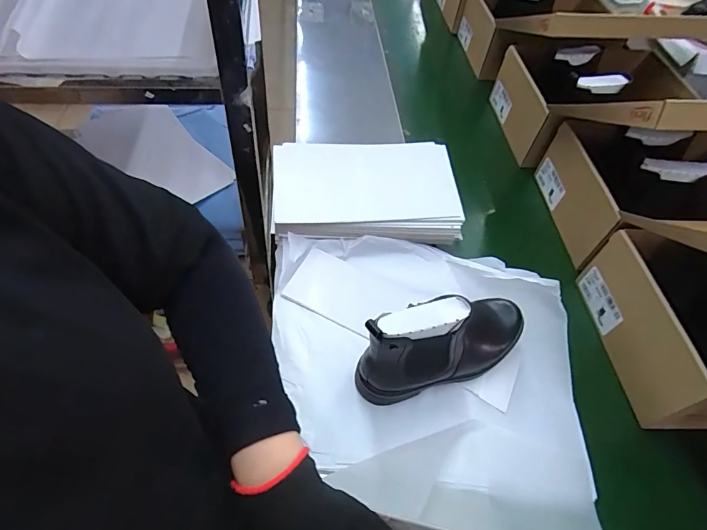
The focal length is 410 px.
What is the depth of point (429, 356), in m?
0.463
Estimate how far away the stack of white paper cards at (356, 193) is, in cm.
72.0
